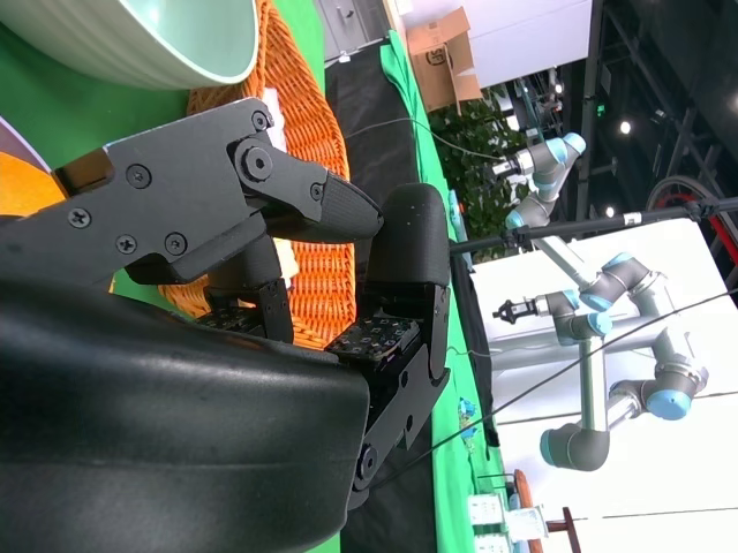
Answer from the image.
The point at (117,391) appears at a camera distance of 0.05 meters.
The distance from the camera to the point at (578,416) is 1.82 meters.
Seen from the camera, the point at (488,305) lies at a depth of 2.17 meters.
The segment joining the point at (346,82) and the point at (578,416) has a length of 1.55 meters.
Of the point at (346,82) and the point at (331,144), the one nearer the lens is the point at (331,144).
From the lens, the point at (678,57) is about 4.03 meters away.
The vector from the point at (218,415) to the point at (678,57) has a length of 5.24 meters.
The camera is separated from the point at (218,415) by 0.06 meters.
